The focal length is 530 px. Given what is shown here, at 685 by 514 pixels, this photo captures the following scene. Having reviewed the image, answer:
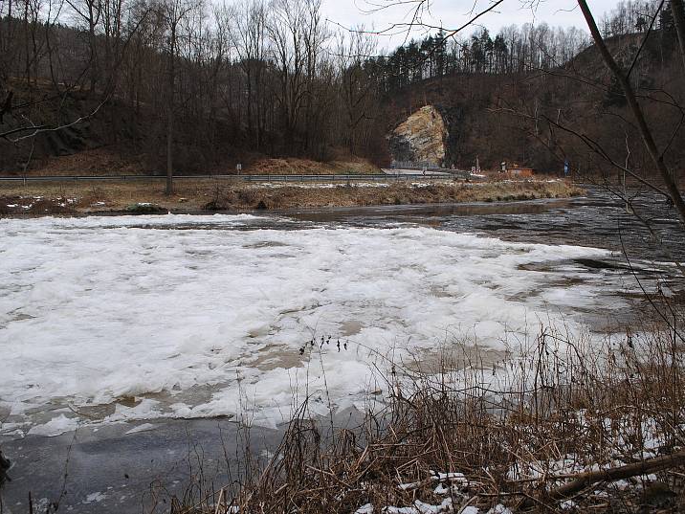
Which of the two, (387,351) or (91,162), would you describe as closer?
(387,351)

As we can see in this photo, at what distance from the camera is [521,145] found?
77693mm

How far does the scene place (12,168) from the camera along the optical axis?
3755cm

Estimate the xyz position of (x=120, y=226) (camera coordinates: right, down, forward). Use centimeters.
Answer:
(-936, -129, 2259)

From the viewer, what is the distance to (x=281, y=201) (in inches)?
1356

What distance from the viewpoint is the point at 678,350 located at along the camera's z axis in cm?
604

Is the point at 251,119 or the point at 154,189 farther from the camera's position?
the point at 251,119

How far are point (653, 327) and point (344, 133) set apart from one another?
57.0 m

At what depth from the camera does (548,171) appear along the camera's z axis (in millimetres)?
69431

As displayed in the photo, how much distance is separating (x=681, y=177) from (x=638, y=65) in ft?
4.75

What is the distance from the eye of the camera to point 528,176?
5600cm

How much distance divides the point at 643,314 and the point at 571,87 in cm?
736

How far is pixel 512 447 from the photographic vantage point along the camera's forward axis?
384cm

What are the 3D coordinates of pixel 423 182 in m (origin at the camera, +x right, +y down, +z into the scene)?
(6.72, -6.20, 44.22)

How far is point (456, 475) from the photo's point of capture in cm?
341

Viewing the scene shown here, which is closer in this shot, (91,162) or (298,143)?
(91,162)

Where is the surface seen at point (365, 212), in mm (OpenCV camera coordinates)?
(1395, -2674, 31702)

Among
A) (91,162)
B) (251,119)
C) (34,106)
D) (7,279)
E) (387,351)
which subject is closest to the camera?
(34,106)

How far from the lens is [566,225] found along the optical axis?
82.9ft

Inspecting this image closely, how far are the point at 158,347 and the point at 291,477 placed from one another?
4.75 metres

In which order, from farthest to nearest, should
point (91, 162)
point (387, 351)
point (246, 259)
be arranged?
1. point (91, 162)
2. point (246, 259)
3. point (387, 351)

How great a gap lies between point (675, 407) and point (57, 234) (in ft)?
66.2

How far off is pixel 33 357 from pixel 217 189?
88.4 ft
